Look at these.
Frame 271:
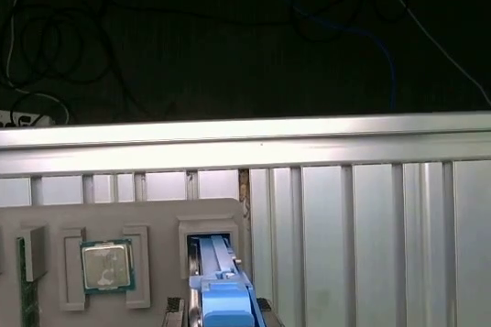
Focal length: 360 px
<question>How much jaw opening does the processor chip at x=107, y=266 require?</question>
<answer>3.6cm</answer>
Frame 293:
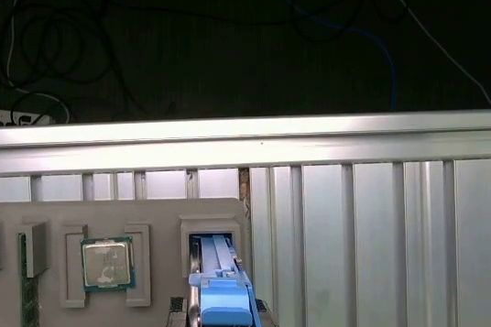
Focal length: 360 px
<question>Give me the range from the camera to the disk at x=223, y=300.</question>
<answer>12.3cm</answer>
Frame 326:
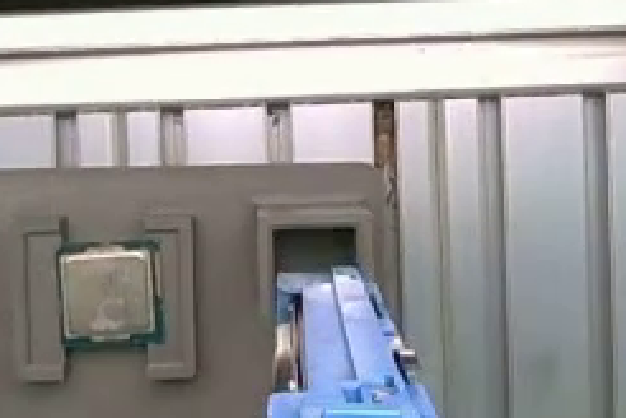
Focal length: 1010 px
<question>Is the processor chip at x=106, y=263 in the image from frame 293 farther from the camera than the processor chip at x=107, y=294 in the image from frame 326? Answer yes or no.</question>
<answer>No</answer>
